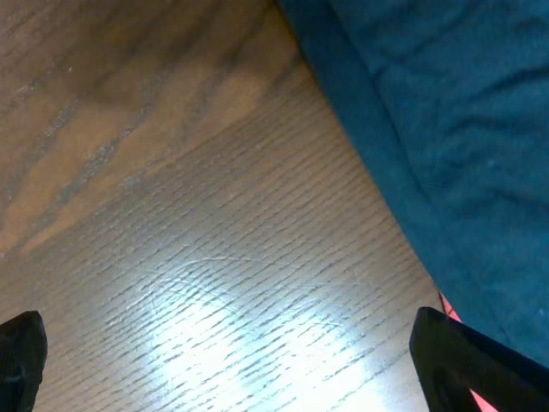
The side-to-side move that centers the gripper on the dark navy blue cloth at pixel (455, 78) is 10.0 centimeters right.
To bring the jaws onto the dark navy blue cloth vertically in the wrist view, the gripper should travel 5.5 centimeters up.
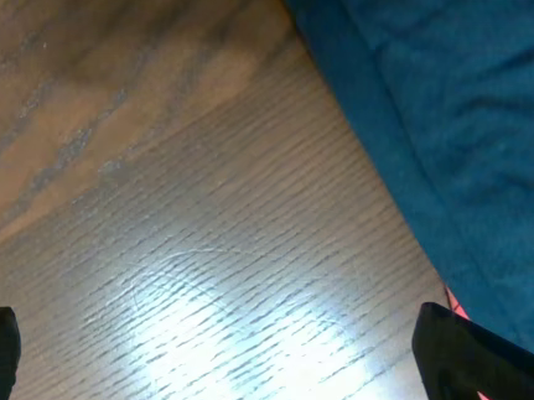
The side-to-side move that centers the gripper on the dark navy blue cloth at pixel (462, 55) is 9.9 centimeters right.
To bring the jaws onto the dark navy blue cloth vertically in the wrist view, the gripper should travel 5.5 centimeters up.
